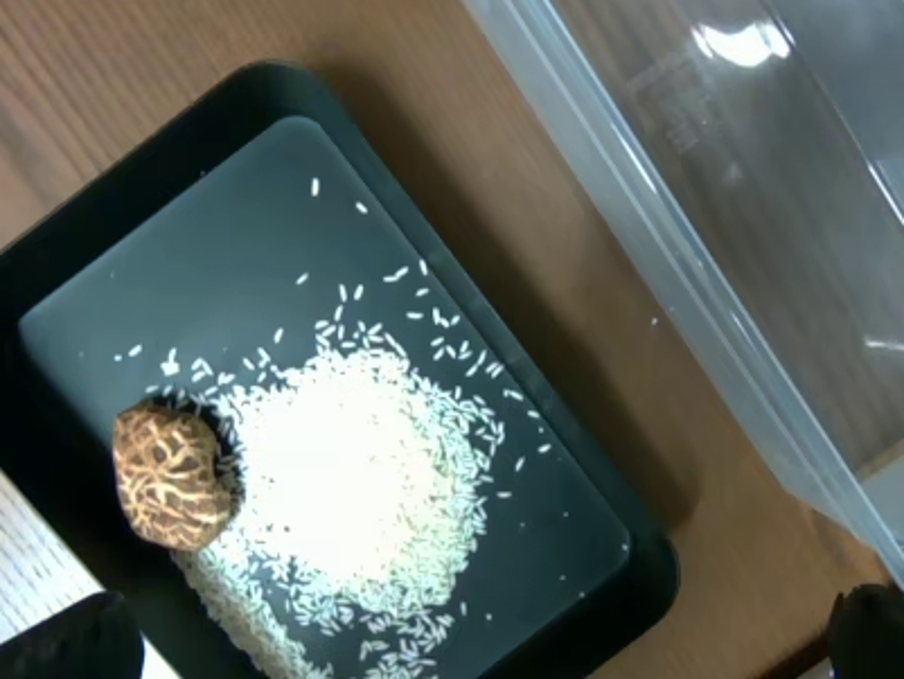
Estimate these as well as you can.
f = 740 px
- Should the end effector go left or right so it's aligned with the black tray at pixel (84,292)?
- left
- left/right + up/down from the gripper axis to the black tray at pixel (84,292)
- left 0.173 m, then down 0.035 m
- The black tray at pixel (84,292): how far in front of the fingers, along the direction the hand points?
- 0.223 m
